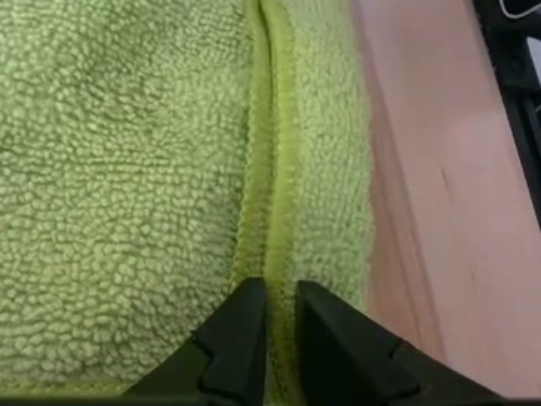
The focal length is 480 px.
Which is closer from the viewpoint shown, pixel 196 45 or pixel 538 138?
pixel 196 45

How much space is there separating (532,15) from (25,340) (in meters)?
0.209

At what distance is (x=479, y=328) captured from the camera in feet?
0.480

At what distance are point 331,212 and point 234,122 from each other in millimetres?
37

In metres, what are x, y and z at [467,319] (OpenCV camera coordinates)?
(0.058, 0.035, 0.146)

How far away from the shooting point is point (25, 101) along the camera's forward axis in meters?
0.112

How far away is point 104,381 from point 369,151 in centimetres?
9.5

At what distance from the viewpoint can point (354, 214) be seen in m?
0.132

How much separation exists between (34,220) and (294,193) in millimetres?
63

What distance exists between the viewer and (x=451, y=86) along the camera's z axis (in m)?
0.179

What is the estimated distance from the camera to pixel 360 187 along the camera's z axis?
13.6 centimetres

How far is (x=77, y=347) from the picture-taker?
9.9cm

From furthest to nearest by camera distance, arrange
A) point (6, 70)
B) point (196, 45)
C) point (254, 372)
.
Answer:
1. point (196, 45)
2. point (6, 70)
3. point (254, 372)

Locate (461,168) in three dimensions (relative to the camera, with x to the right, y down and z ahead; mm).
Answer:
(65, -12, 169)

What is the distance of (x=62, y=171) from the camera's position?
0.365 feet

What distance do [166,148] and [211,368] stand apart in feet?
0.239

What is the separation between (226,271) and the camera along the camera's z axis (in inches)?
4.74

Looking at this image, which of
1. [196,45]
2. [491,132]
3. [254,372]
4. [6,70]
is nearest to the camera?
[254,372]

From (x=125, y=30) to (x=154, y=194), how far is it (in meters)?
0.048

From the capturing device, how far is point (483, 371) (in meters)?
0.141

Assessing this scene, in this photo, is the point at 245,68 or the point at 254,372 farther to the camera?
the point at 245,68

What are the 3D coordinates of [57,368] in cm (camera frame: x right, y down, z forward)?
(-4.5, 3.5, 9.6)
